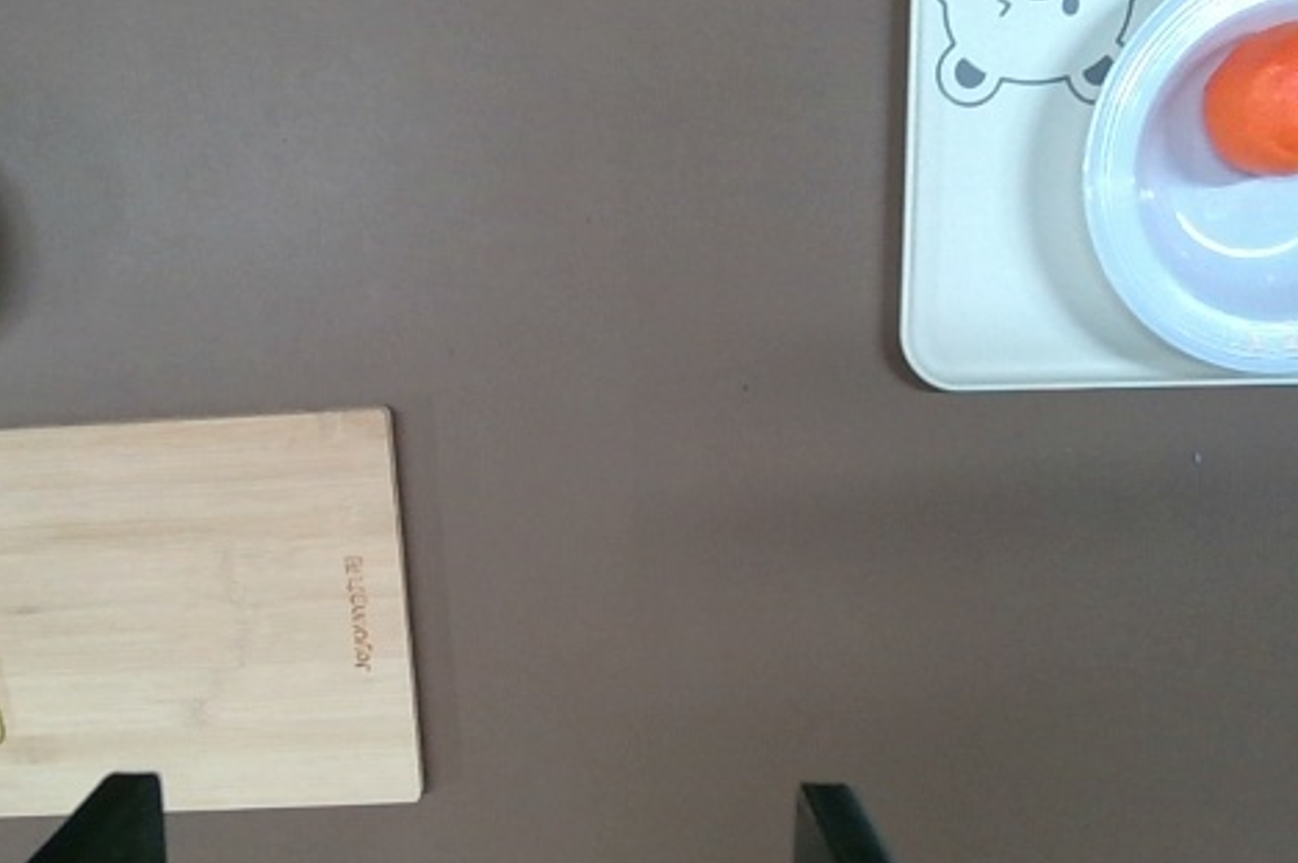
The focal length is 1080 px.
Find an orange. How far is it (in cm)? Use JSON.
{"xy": [1293, 95], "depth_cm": 51.8}
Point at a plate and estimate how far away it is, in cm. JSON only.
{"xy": [1205, 289], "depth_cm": 59.1}
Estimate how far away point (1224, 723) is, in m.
0.636
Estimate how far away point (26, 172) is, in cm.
59.5
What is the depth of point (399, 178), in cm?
59.2
